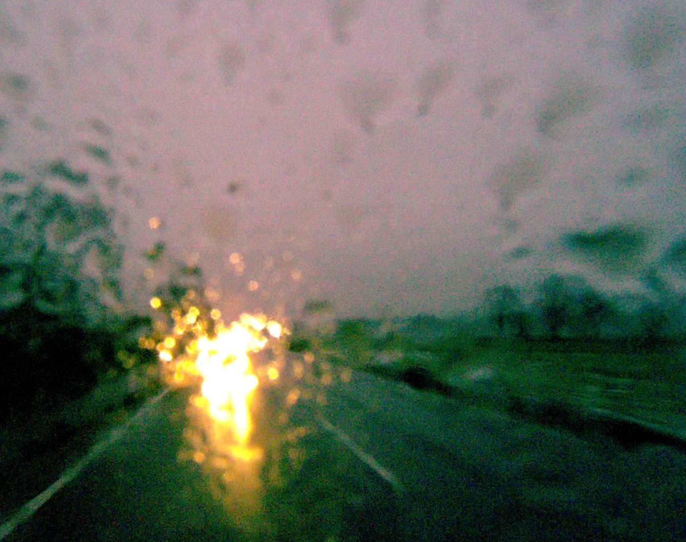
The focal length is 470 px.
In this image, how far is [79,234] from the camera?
21.7 metres

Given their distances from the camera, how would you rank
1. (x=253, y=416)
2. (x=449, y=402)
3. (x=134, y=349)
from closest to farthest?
(x=253, y=416), (x=449, y=402), (x=134, y=349)

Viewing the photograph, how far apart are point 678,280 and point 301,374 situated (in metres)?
16.3

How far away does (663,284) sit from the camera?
2285mm

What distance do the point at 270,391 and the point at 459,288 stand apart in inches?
437

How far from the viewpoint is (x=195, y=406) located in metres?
9.95

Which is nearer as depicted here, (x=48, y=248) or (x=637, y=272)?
(x=637, y=272)

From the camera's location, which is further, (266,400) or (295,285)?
(266,400)

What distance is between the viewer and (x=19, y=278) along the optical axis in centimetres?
2122

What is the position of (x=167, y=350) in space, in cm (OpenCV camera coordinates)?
(-1768, 766, 4371)

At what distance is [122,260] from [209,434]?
18.5m

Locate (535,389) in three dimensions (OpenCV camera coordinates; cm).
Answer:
(775, 514, 2204)

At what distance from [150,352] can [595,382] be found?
2750cm

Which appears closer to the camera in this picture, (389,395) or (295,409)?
(295,409)

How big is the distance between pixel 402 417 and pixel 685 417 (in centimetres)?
1058

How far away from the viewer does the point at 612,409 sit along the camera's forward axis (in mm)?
16818

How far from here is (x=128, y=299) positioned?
23.9 meters

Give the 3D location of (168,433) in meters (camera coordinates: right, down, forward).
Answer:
(-2.93, 2.67, 7.16)

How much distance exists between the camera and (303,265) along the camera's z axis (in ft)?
8.63

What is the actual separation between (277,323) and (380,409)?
27.3ft

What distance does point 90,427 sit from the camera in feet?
24.8

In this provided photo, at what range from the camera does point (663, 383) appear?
84.5 ft

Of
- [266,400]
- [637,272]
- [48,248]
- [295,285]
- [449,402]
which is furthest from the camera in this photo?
[48,248]
